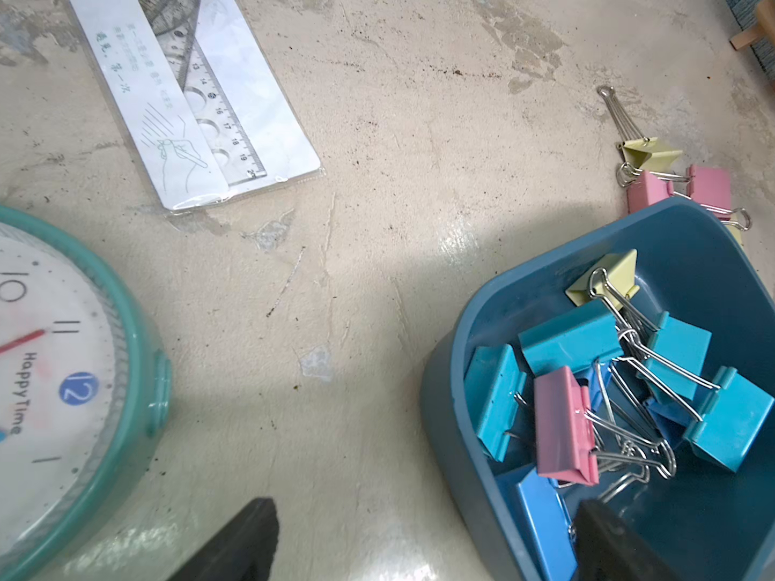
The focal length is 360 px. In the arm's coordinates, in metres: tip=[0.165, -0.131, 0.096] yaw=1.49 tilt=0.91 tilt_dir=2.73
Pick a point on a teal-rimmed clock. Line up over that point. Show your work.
Teal-rimmed clock: pixel (15, 362)
Spot straight below the gripper: (369, 496)
Offset right in the picture ~ -0.119 m
Offset up in the picture ~ 0.040 m
Picture right, in the arm's axes = (cos(yaw), sin(yaw)) = (cos(1.49), sin(1.49)) = (0.081, 0.997)
Picture up, in the arm's axes = (-sin(yaw), cos(yaw)) = (-0.997, 0.081)
Move = offset right * picture right + offset up * picture up = -0.119 * (0.081, 0.997) + 0.040 * (-0.997, 0.081) = (-0.050, -0.115) m
Target = tip + move = (0.165, -0.131) + (-0.050, -0.115) = (0.115, -0.246) m
Length of the move = sqrt((-0.050)**2 + (-0.115)**2) = 0.125 m
Lined up to begin with (within 0.02 m)? 0.125 >= 0.02, so no
